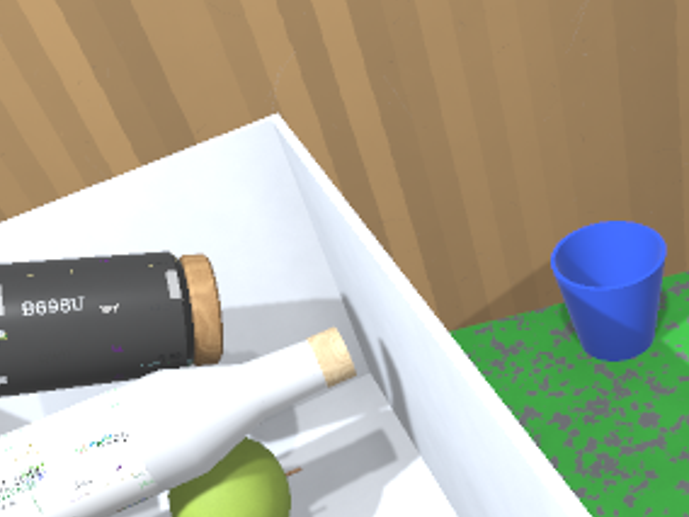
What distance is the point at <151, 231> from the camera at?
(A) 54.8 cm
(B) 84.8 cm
A
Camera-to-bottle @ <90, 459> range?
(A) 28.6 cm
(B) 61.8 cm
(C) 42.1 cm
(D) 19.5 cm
C
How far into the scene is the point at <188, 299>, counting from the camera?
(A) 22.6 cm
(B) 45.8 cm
B
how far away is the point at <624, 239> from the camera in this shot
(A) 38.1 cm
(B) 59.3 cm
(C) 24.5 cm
B
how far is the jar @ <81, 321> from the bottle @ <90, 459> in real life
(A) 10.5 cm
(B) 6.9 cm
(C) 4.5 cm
B
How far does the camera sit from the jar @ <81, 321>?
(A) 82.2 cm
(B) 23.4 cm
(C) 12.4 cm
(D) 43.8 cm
D
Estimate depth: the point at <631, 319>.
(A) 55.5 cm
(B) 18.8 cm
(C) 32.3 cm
A
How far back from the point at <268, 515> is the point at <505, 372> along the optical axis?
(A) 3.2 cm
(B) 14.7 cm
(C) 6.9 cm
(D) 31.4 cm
B
